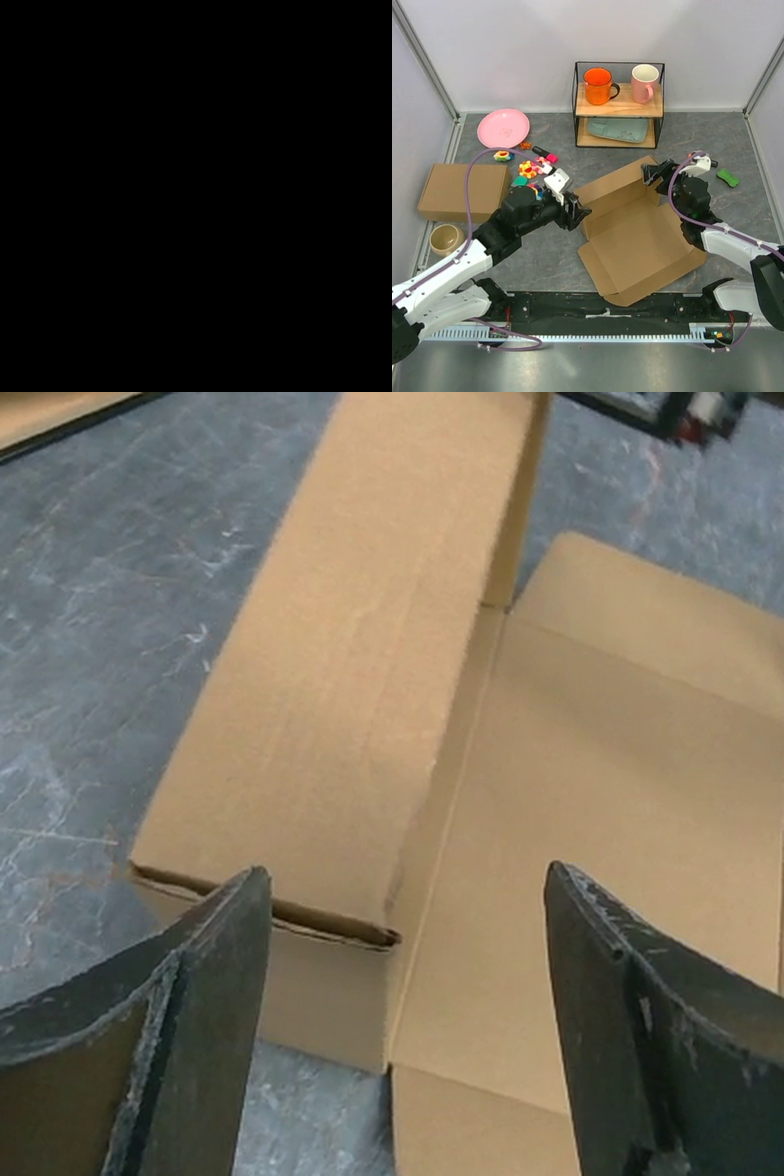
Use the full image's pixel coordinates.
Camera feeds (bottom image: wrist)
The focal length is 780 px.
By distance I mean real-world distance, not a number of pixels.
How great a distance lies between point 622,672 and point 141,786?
0.883 ft

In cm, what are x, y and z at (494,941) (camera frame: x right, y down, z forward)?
(4.8, 7.3, 35.9)

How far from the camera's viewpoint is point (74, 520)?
420mm

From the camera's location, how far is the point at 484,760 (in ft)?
1.312

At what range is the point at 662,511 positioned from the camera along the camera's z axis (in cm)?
51.0

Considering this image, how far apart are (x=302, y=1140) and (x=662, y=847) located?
0.740 feet

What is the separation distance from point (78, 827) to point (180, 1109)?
0.933 feet

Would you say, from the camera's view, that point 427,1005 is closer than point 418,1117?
No

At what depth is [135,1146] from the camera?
0.077 metres

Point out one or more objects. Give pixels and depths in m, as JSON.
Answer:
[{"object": "paper box", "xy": [644, 764], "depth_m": 0.420}]

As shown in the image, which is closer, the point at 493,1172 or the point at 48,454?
the point at 493,1172

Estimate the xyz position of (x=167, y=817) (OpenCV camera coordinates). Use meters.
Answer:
(-0.050, 0.007, 0.174)

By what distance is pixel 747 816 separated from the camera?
1.373ft

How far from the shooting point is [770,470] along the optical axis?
21.71 inches

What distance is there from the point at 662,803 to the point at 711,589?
0.165 m

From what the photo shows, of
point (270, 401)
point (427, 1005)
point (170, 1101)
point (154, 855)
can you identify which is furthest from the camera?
point (270, 401)

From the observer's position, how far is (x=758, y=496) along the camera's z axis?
0.537m

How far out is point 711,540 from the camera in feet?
1.665
